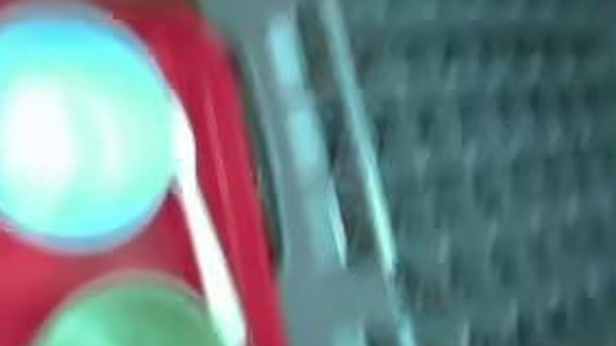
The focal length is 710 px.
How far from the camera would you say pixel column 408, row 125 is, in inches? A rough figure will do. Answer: 22in
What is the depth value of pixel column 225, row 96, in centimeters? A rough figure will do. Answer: 44cm
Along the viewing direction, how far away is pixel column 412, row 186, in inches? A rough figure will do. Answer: 22in
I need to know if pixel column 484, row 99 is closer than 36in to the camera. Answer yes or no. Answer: yes
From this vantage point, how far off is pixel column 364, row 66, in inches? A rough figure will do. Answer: 21in
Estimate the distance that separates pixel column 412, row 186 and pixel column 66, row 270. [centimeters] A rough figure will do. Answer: 28cm
